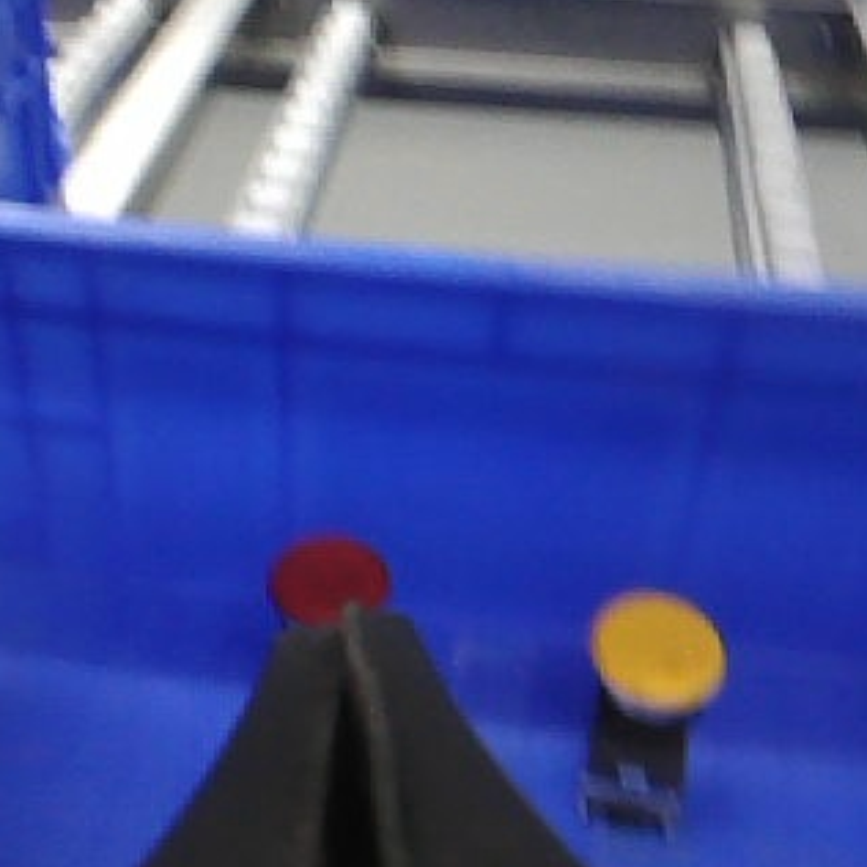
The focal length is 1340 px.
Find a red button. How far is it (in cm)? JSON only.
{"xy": [330, 580], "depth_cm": 40.5}
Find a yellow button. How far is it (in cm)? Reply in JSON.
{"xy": [657, 654], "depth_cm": 38.2}
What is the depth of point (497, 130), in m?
0.92
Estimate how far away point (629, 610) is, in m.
0.39
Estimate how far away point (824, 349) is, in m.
0.39
